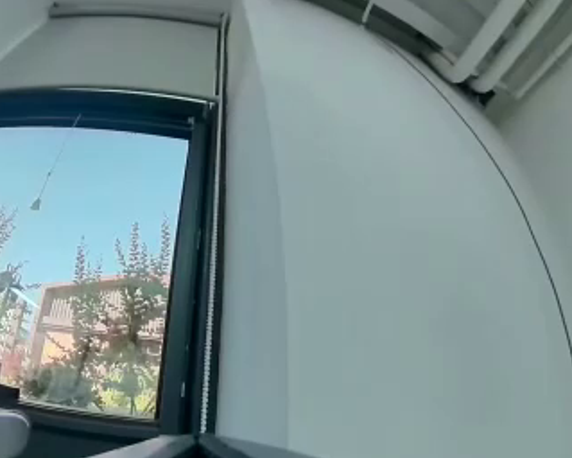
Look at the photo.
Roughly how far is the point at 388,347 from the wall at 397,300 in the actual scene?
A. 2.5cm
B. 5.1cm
B
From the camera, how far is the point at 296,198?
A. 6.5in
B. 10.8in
B
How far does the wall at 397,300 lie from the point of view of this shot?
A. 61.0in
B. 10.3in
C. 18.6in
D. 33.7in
B
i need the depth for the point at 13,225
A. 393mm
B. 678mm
A
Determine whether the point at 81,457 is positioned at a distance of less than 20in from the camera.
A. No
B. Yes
B
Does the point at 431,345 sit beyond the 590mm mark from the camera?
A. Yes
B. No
B
